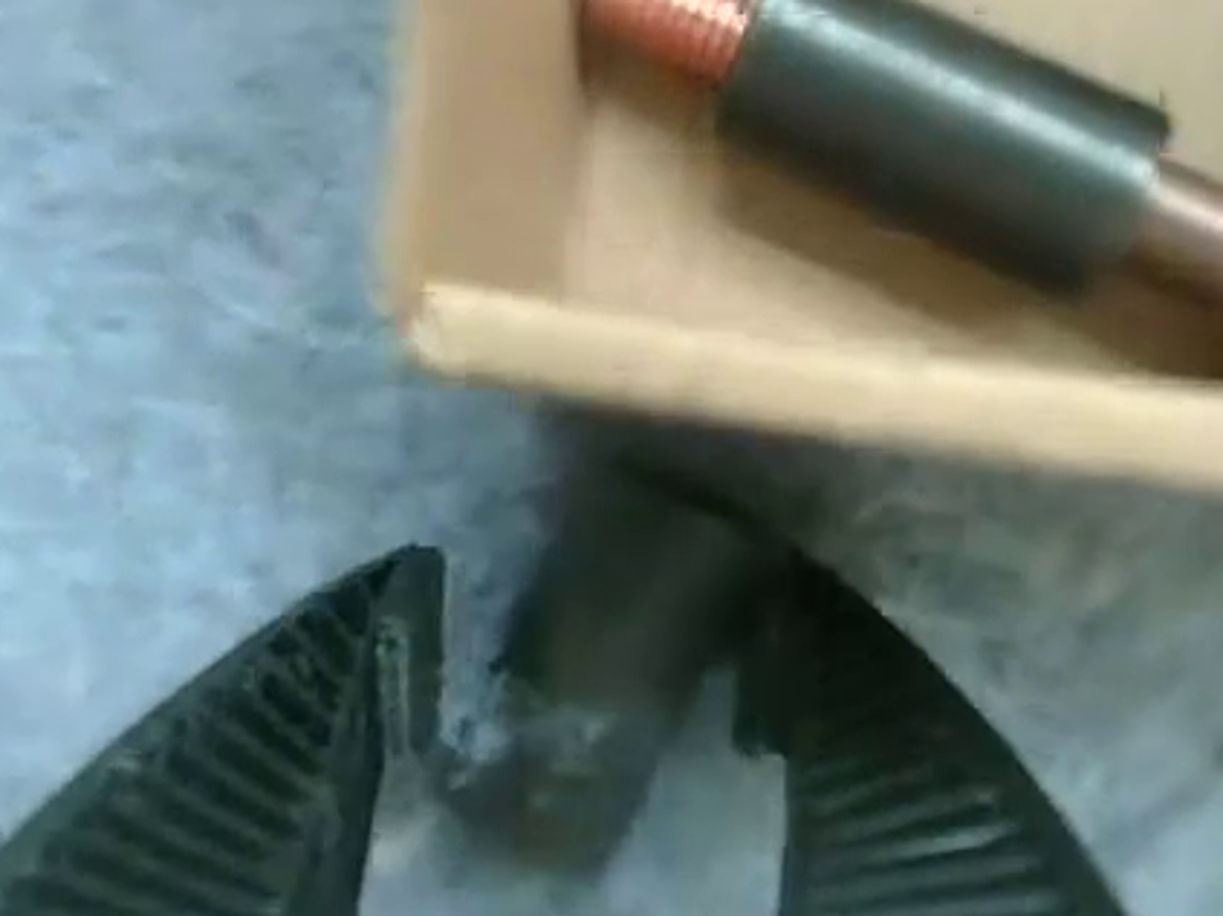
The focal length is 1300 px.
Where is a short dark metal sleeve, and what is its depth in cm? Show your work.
Location: (984, 148)
Edges: (745, 42), (1138, 217)
Size in pixels = sqrt((1138 - 745)^2 + (217 - 42)^2) = 430 px
Physical size: about 3.4 cm
Distance = focal length * physical size / size in pixels = 1300 * 3.4 / 430 = 10.3 cm
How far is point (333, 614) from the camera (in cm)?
11.1
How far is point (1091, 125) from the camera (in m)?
0.105
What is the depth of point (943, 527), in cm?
11.7
